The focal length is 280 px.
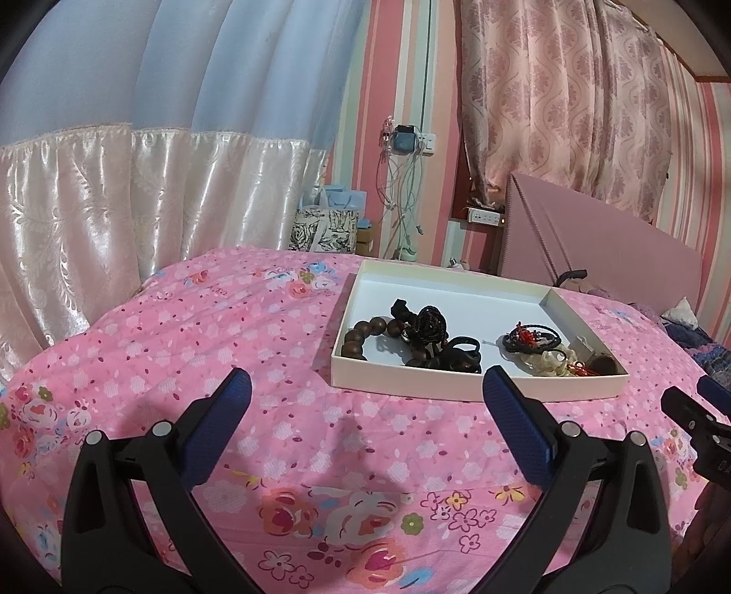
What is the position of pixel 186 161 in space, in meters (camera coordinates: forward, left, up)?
(0.349, 0.281, 0.208)

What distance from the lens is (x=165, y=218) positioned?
1.157 ft

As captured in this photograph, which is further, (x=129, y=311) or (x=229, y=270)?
(x=229, y=270)

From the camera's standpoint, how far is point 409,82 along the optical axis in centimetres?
93.3

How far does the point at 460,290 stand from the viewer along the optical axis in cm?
41.9

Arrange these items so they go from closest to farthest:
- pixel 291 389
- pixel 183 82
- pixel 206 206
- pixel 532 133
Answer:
1. pixel 291 389
2. pixel 183 82
3. pixel 206 206
4. pixel 532 133

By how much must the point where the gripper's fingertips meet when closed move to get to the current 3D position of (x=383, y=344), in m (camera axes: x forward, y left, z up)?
(0.158, -0.021, -0.019)

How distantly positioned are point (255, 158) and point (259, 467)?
2.002 feet

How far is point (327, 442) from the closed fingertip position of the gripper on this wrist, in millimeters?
85

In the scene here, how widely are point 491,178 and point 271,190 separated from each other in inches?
36.69

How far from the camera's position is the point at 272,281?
351 mm

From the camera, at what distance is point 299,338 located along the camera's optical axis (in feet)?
0.926

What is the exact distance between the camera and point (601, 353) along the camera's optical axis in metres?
0.222

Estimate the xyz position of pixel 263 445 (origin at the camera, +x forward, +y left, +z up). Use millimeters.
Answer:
(163, 68, -104)

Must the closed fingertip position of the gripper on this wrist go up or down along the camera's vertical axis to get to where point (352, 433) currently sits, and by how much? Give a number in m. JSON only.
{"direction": "down", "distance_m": 0.066}

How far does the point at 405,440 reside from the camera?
0.594 ft

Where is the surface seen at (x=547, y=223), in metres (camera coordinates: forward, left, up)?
(1.001, -0.789, 0.296)

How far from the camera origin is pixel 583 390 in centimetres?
20.3

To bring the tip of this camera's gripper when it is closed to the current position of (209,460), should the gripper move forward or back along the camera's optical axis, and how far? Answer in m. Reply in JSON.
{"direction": "back", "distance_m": 0.065}

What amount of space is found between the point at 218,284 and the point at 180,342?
0.139m

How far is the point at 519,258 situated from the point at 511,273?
72 millimetres

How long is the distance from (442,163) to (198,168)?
0.956 metres

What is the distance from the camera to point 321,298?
0.361m

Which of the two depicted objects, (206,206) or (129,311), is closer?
(129,311)

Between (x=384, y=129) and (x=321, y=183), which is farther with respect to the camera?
(x=321, y=183)

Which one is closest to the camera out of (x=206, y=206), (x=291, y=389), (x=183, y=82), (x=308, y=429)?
(x=308, y=429)

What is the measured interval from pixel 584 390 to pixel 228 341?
353 mm
